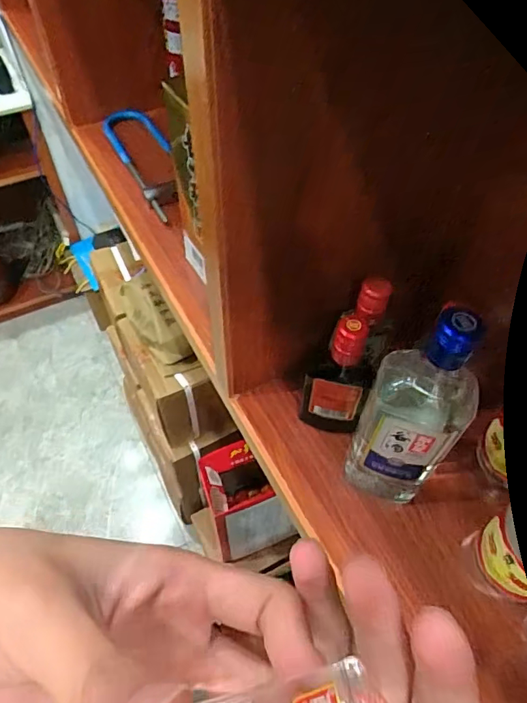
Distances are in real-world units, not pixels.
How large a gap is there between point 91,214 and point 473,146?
162.4cm

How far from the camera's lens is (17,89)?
4.705 ft

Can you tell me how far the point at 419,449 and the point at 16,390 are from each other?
1.820 metres

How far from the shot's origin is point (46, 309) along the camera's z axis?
192.9 centimetres

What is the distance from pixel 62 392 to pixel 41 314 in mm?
345

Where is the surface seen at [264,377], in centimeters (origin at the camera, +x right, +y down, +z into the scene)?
(0.1, 3.0, 55.0)

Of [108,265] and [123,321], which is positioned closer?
[123,321]

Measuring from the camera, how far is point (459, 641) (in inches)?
5.29

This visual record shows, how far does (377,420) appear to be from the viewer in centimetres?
37.8

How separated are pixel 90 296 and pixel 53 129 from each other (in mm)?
644

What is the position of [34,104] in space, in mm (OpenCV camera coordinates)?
(-690, -744, 1444)

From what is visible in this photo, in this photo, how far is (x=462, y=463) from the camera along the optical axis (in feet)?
1.639

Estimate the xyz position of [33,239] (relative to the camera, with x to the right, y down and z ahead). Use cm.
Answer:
(-100.1, -48.7, 209.1)

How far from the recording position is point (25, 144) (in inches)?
59.46

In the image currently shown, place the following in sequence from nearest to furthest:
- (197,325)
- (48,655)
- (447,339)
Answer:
(48,655) → (447,339) → (197,325)

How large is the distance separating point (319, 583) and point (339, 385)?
0.291m

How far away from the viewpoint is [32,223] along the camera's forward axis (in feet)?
6.894

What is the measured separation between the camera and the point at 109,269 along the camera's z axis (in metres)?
1.126

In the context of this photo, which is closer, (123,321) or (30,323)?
(123,321)

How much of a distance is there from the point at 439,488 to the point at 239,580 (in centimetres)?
35.8

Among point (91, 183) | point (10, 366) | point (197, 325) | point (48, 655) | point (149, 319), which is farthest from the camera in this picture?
point (10, 366)

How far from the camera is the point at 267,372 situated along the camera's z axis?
54.9cm

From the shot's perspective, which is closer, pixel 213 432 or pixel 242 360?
pixel 242 360
